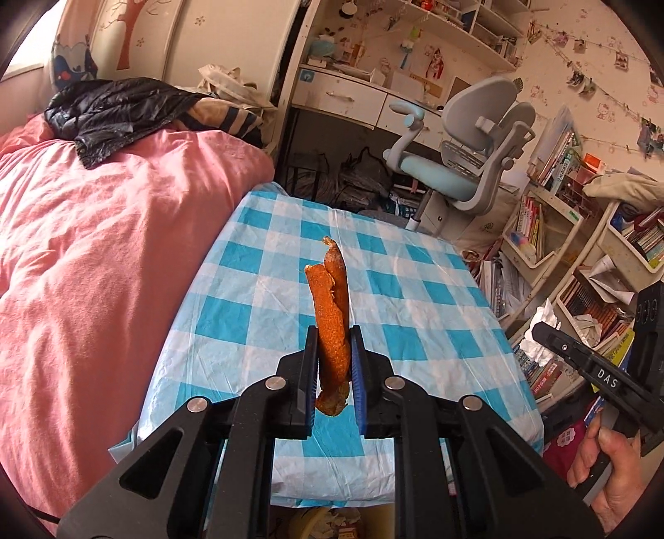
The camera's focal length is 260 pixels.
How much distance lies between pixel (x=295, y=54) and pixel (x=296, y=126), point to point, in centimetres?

I'd say 72.7 cm.

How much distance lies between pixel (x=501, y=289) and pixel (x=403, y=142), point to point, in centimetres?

I'd say 71.2 cm.

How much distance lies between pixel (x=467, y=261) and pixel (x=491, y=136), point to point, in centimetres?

I'd say 57.7 cm.

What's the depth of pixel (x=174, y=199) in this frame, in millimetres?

Around 324 mm.

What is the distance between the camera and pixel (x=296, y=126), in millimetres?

1492 mm, roughly.

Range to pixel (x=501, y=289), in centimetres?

Around 90.6 cm.

